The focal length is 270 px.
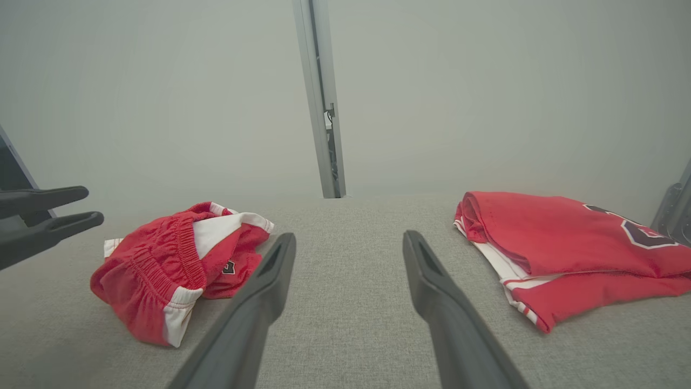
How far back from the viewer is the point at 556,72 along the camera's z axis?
594 mm

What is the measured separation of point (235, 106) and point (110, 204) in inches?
22.09

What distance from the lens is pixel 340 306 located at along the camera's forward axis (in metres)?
0.24

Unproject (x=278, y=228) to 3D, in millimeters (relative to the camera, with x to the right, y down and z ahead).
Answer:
(-95, 18, 382)

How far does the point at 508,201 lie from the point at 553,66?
51.7 centimetres

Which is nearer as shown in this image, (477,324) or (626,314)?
(477,324)

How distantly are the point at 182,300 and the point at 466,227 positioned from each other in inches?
11.71

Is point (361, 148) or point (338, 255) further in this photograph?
point (361, 148)

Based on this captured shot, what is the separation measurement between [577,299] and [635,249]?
113 millimetres

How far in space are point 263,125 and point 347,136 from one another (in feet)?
0.74

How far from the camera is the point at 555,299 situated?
8.38 inches

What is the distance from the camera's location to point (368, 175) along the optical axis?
75.6 centimetres

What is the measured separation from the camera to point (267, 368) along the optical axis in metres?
0.20

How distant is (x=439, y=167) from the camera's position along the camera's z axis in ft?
2.38

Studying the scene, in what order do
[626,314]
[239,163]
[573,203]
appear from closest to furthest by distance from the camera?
[626,314], [573,203], [239,163]

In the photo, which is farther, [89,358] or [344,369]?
[89,358]

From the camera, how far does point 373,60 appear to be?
0.62 metres

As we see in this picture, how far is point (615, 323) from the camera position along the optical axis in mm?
205

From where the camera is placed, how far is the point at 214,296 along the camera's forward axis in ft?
0.86

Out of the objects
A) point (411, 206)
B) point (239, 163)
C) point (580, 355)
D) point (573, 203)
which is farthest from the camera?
point (239, 163)

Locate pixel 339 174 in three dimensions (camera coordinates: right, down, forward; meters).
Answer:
(-0.014, -0.120, 0.764)

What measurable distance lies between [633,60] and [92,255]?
1.12 m

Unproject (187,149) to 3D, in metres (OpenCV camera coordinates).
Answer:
(-0.444, -0.188, 0.745)
